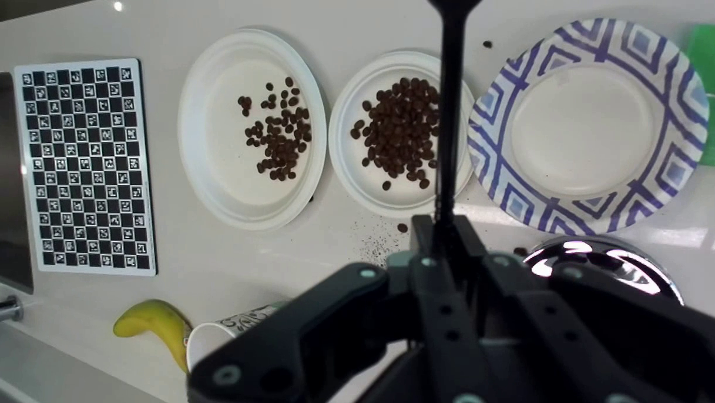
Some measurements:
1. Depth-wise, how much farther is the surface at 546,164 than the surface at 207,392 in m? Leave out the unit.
0.262
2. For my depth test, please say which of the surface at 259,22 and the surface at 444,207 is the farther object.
surface at 259,22
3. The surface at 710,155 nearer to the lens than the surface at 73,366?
Yes
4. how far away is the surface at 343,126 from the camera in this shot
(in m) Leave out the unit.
0.422
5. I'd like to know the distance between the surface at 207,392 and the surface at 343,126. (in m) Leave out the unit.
0.359
